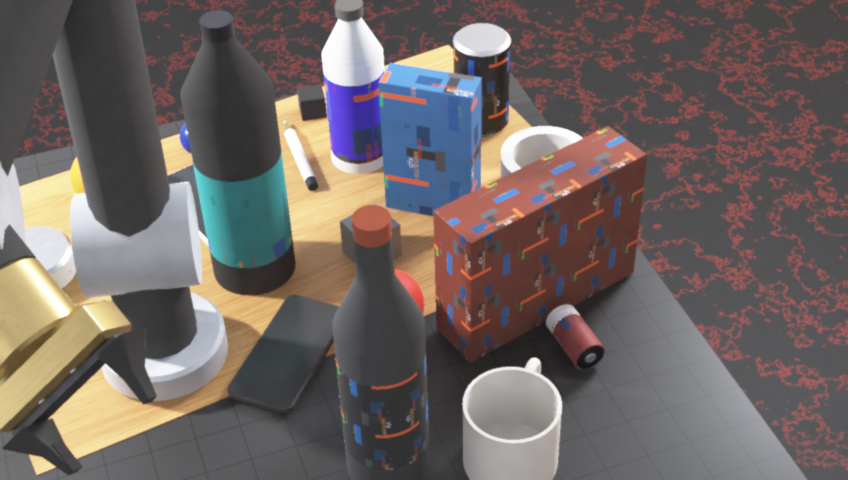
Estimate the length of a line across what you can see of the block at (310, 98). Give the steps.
Physical span ≈ 3.9 cm
Opposite edges: (309, 86), (314, 118)
Span in pixels = √((314 − 309)² + (118 − 86)²) = 32 px
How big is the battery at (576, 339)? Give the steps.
Physical span ≈ 6.9 cm
Opposite edges: (554, 309), (595, 364)
Span in pixels = √((595 − 554)² + (364 − 309)²) = 69 px
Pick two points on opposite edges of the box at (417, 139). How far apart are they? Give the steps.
Physical span ≈ 10.6 cm
Opposite edges: (382, 139), (480, 139)
Span in pixels = 480 − 382 = 98 px
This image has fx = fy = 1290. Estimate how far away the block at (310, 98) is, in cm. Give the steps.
Distance = focal length × physical span ÷ span in pixels = 1290 × 3.9 ÷ 32 = 157.2 cm
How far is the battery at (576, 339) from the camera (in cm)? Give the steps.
Distance = focal length × physical span ÷ span in pixels = 1290 × 6.9 ÷ 69 = 129.0 cm
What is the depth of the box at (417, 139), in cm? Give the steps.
Distance = focal length × physical span ÷ span in pixels = 1290 × 10.6 ÷ 98 = 139.5 cm
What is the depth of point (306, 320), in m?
1.31
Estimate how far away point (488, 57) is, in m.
1.46
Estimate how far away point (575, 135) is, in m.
1.46
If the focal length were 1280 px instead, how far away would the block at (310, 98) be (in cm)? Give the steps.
Distance = focal length × physical span ÷ span in pixels = 1280 × 3.9 ÷ 32 = 156.0 cm
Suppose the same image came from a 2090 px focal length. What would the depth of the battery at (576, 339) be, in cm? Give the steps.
Distance = focal length × physical span ÷ span in pixels = 2090 × 6.9 ÷ 69 = 209.0 cm
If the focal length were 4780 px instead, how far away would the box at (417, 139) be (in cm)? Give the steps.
Distance = focal length × physical span ÷ span in pixels = 4780 × 10.6 ÷ 98 = 517.0 cm
